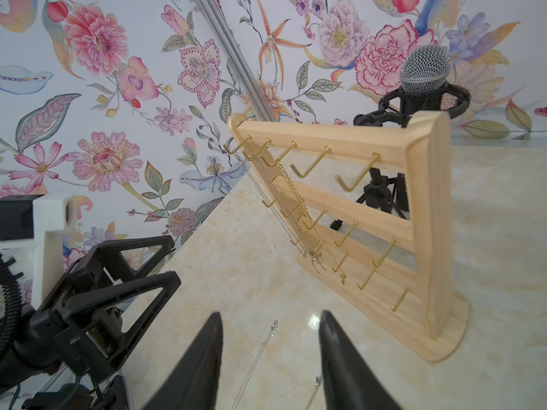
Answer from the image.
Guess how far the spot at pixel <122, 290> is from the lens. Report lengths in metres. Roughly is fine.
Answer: Approximately 0.18 metres
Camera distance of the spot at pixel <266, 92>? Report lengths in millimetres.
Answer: Approximately 752 millimetres
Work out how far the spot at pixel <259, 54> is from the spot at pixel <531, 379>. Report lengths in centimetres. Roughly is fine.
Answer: Approximately 77 centimetres
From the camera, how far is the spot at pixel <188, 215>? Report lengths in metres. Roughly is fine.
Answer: Approximately 0.74 metres
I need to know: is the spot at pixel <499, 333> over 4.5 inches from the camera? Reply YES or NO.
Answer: YES
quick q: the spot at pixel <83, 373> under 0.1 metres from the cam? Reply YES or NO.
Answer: NO
